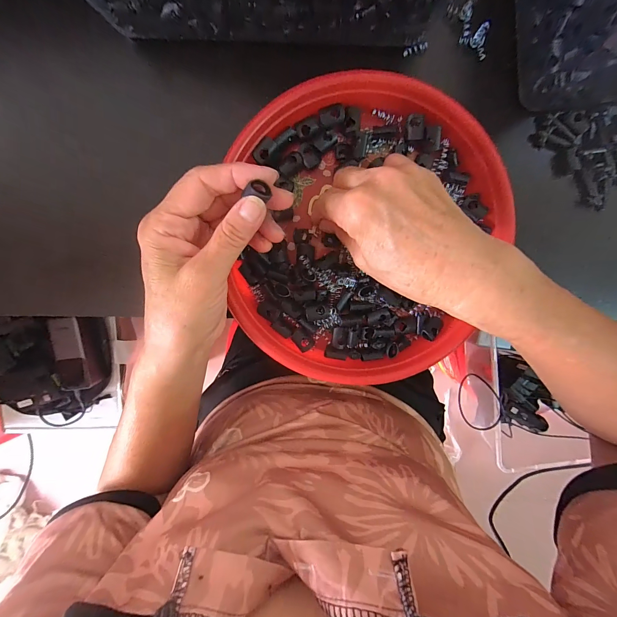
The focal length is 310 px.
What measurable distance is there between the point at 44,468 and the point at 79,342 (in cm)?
98.7

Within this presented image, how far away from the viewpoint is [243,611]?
161 millimetres

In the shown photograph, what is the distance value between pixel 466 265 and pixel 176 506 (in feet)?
0.865

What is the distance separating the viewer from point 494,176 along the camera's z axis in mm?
243

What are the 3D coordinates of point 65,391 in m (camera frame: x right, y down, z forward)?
(-0.441, 0.151, 0.553)

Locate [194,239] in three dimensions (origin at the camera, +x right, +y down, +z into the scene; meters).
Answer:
(-0.072, -0.044, 0.195)

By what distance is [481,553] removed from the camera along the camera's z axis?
7.62 inches

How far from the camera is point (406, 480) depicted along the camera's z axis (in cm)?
23.9

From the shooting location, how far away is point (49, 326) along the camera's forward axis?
0.512 m

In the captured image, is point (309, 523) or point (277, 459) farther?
point (277, 459)

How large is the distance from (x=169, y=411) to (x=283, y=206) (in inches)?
7.29

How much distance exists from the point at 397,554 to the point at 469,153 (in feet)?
0.927

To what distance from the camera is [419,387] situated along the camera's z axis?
40.9 cm

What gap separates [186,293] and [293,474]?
6.37 inches

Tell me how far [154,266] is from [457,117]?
247 mm

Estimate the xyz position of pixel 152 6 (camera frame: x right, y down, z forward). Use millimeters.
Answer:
(-108, -210, 212)

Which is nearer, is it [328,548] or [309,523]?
[328,548]

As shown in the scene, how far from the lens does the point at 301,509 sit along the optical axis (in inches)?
8.26

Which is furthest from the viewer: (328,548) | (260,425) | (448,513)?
(260,425)

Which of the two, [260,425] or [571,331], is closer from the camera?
[571,331]

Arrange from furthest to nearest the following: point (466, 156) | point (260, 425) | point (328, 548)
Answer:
point (260, 425) > point (466, 156) > point (328, 548)

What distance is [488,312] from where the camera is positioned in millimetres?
176

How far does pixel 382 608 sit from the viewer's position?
15.0cm
